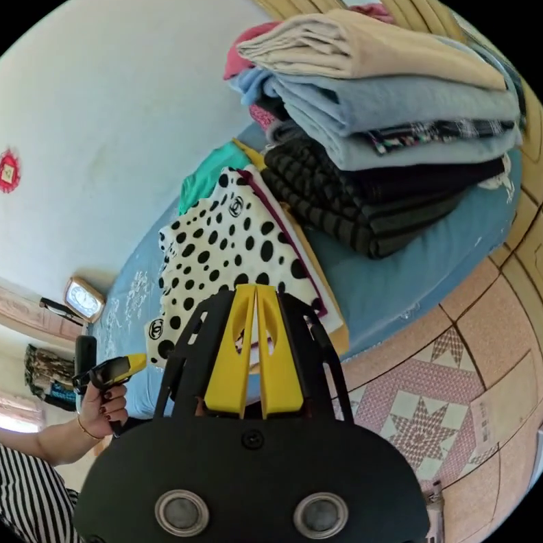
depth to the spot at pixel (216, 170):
54 centimeters
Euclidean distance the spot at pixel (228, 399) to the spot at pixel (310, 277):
19 centimeters
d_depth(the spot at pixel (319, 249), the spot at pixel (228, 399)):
26 centimeters
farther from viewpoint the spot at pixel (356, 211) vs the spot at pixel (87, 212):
the spot at pixel (87, 212)
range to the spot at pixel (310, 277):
23 centimeters
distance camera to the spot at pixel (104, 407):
16 centimeters
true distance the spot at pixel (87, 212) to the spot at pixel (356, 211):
129 centimeters
